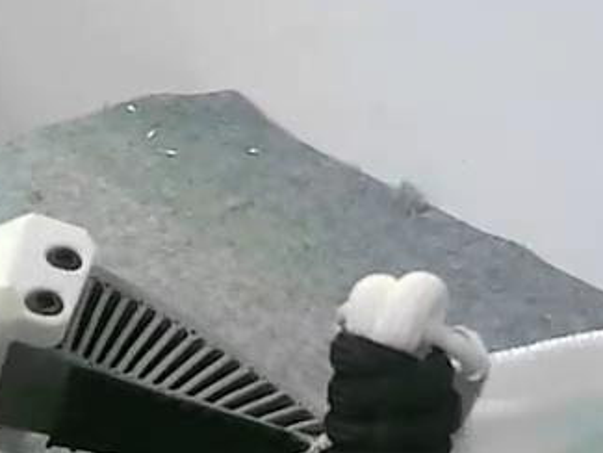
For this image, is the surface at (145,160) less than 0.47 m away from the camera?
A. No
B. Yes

A.

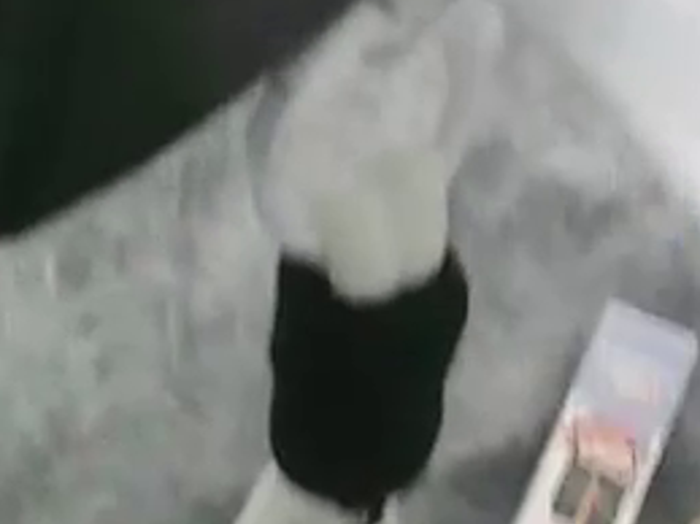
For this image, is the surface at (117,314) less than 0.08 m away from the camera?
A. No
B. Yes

A.

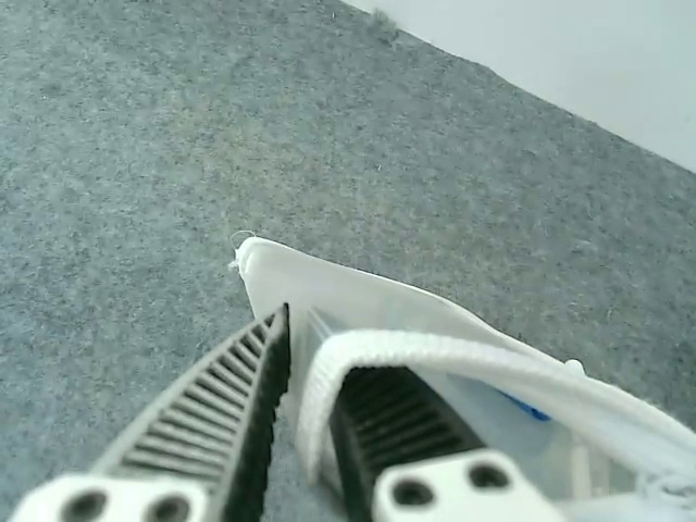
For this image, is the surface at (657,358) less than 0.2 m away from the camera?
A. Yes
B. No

B.

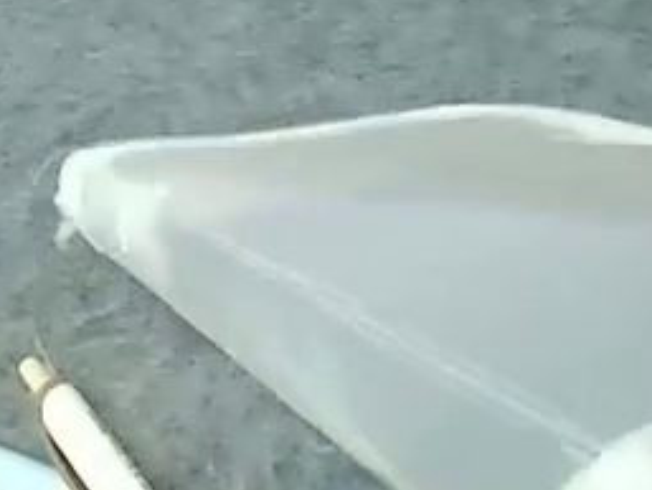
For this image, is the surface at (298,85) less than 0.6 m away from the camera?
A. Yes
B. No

A.

